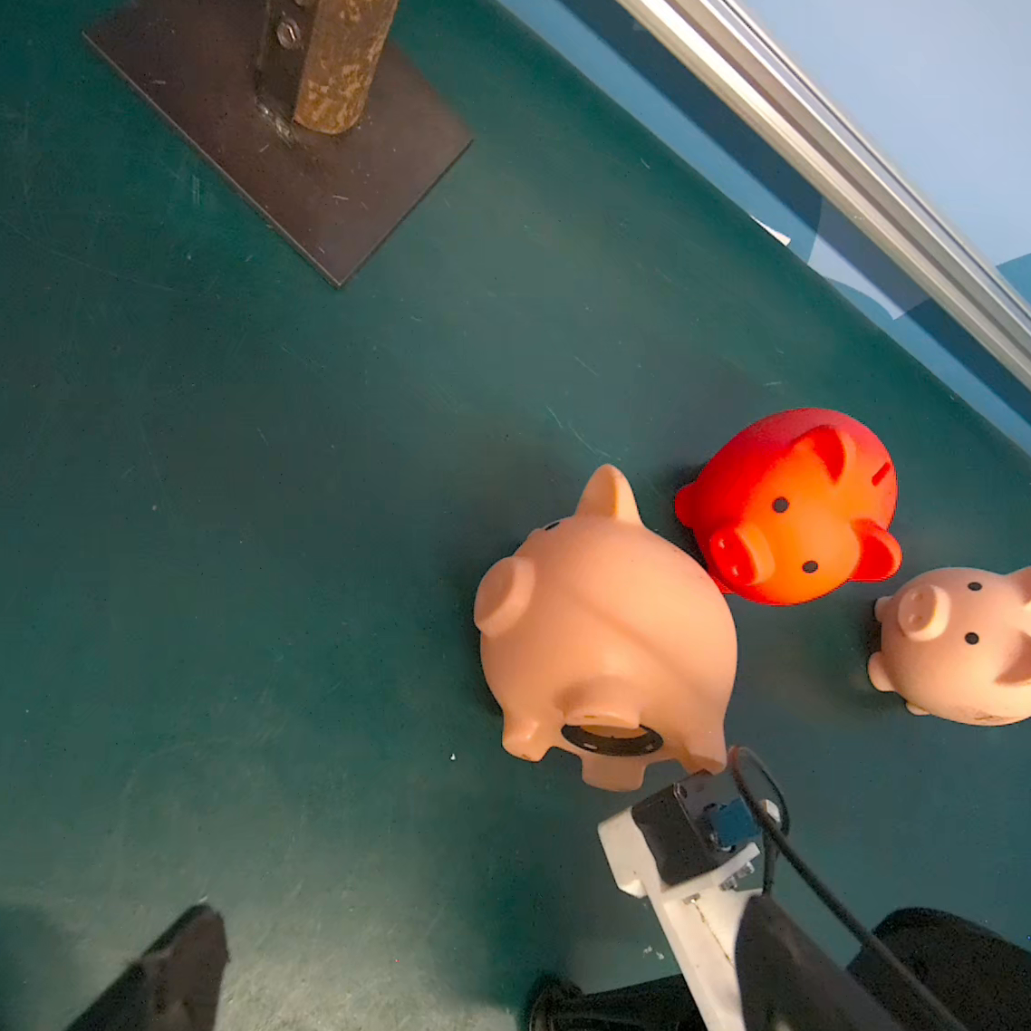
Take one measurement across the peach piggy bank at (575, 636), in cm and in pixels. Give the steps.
Real span ≈ 10.6 cm
Endpoints: (482, 657), (726, 604)
Span in pixels = √((726 - 482)² + (657 - 604)²) = 250 px
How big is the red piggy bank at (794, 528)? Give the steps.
Real span ≈ 10.0 cm
Endpoints: (765, 419), (814, 598)
Span in pixels = √((814 - 765)² + (598 - 419)²) = 186 px
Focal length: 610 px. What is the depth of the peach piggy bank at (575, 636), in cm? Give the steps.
Distance from the camera = focal length × real span / span in pixels = 610 × 10.6 / 250 = 25.9 cm
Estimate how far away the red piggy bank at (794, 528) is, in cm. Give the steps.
Distance from the camera = focal length × real span / span in pixels = 610 × 10.0 / 186 = 32.8 cm
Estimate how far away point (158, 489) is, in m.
0.25
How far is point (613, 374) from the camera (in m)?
0.38
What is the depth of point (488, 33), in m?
0.38
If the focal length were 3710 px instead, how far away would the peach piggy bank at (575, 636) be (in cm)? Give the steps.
Distance from the camera = focal length × real span / span in pixels = 3710 × 10.6 / 250 = 157.3 cm
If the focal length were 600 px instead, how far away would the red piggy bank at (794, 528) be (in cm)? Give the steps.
Distance from the camera = focal length × real span / span in pixels = 600 × 10.0 / 186 = 32.3 cm
